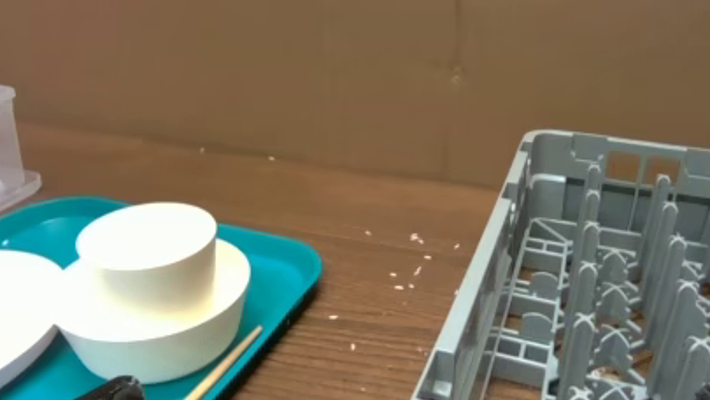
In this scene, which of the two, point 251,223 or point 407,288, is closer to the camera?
point 407,288

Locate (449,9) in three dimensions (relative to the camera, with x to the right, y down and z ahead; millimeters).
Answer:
(96, -191, 563)

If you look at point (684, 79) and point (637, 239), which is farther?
point (684, 79)

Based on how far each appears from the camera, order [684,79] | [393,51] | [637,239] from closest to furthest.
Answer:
[637,239] < [684,79] < [393,51]

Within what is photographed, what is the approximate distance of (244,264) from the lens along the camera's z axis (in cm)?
38.7

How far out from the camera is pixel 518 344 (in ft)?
1.187

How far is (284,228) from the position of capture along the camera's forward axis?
54.7 centimetres

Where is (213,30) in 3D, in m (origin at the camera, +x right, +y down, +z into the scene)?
(-0.161, -0.194, 0.674)

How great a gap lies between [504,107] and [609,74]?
0.357 feet

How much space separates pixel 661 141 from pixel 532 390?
328 mm

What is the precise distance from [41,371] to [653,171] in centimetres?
48.1

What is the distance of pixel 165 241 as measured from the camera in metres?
0.345

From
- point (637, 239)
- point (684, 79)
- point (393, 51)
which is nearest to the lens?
point (637, 239)

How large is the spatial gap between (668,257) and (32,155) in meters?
0.705

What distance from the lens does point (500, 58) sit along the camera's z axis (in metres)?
0.564

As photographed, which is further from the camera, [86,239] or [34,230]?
[34,230]

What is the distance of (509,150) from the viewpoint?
1.972 feet

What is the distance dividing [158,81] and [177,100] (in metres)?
0.032

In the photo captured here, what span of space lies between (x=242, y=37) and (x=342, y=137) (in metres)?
0.159

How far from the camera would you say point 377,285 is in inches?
18.08

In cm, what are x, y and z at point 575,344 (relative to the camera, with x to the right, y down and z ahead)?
(10.6, 6.9, 26.2)

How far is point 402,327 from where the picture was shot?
1.340 ft

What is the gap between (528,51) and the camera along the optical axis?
552 millimetres
